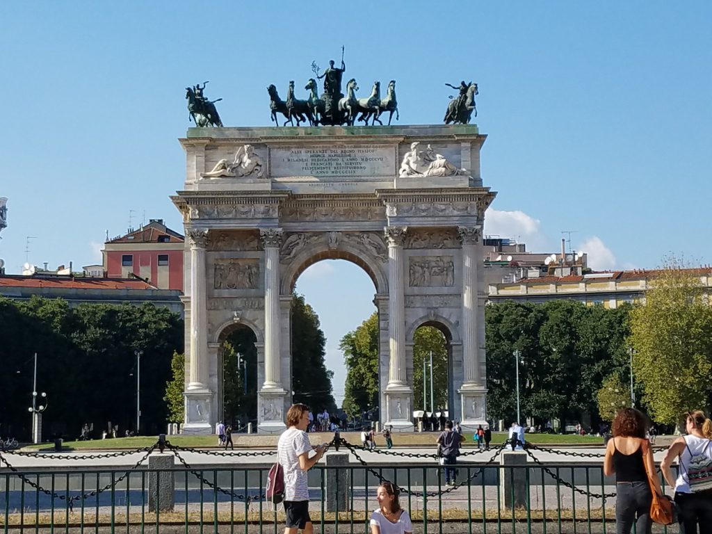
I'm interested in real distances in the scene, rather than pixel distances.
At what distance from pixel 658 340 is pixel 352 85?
2020cm

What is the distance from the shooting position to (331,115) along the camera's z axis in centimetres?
5981

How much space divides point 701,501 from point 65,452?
38943 millimetres

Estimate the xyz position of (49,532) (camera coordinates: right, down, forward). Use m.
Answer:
(-5.01, 4.34, 21.34)

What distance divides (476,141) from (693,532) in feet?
143

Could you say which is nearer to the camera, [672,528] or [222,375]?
[672,528]

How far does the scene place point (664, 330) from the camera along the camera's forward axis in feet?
214

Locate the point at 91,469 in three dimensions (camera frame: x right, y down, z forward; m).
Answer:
(-4.10, 3.14, 20.23)

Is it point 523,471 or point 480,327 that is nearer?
point 523,471

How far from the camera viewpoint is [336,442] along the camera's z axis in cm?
2542

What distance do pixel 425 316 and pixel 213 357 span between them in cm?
957

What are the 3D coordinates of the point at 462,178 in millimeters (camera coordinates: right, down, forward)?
(4689, -3894, 57344)

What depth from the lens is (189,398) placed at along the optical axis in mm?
56875

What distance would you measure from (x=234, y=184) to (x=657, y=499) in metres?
43.7

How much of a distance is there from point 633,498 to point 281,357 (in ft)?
141

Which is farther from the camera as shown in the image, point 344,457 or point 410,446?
point 410,446

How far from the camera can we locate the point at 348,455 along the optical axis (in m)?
25.1

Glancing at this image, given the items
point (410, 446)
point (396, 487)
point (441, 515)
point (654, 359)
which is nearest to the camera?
point (396, 487)

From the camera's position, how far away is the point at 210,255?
191ft

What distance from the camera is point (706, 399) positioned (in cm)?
6606

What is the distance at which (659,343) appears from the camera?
6556cm

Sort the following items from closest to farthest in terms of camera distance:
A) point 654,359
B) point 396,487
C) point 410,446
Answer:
point 396,487, point 410,446, point 654,359

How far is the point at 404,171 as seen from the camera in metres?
57.5
